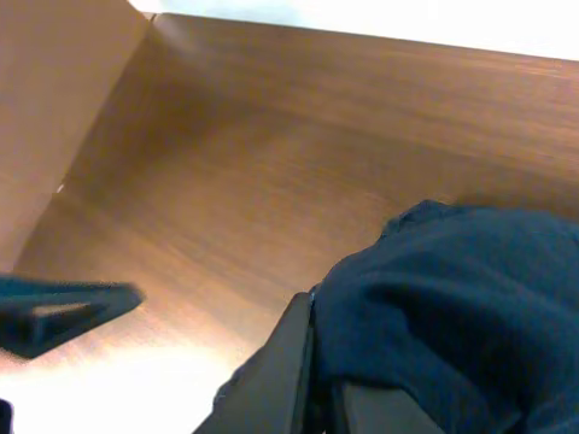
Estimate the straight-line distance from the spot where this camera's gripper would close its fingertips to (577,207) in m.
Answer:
0.417

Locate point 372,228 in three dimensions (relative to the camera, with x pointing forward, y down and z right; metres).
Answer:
(0.487, 0.014, 0.104)

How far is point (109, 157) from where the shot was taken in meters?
0.786

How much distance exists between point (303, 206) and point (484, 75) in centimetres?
29.0

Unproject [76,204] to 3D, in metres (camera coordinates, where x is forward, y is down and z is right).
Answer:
(0.785, -0.025, -0.410)

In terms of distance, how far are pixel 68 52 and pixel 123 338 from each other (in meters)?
0.559

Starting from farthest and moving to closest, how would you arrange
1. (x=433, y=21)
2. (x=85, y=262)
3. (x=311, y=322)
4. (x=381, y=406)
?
(x=85, y=262) → (x=433, y=21) → (x=311, y=322) → (x=381, y=406)

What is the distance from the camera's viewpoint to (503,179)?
0.431m

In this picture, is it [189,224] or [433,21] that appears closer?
[433,21]

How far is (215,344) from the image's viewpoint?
0.541 meters

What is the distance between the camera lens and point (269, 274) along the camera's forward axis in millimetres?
536

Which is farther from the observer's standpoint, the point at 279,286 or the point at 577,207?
the point at 279,286

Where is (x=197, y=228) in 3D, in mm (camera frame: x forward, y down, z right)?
(622, 18, -142)

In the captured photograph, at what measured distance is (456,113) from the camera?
1.578 feet

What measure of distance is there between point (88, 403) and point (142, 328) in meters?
0.140

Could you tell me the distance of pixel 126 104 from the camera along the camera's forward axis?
82.0 centimetres

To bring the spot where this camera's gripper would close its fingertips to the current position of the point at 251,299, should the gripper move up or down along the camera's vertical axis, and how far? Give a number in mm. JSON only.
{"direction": "down", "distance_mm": 77}

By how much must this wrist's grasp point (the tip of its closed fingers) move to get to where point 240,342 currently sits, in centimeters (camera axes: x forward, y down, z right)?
(42.9, 13.2, -7.1)

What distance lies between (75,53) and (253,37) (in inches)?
14.45

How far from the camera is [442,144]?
47.8 centimetres

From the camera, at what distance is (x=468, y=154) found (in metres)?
0.458

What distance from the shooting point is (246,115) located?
65.0 centimetres

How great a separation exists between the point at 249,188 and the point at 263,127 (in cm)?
10.5

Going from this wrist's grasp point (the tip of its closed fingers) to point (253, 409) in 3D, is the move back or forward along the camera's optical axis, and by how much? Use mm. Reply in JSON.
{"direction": "back", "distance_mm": 44}

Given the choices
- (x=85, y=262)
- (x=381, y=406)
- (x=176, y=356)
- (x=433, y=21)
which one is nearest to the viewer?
(x=381, y=406)

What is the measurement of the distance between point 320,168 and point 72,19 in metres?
0.590
